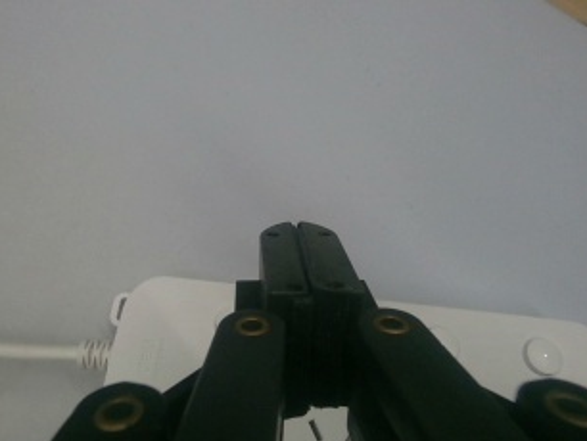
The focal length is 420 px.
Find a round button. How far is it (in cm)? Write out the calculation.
Position in the image: (541, 351)
Edges: (524, 356), (561, 356)
Size in the image = 561 − 524 = 37 px
True size ≈ 1.5 cm
Distance from the camera = focal length × true size / size in the image = 420 × 1.5 / 37 = 17.0 cm
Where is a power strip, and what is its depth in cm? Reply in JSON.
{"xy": [511, 349], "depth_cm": 16.8}
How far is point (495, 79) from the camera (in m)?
0.274
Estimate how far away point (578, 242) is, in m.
0.226
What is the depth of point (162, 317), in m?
0.168
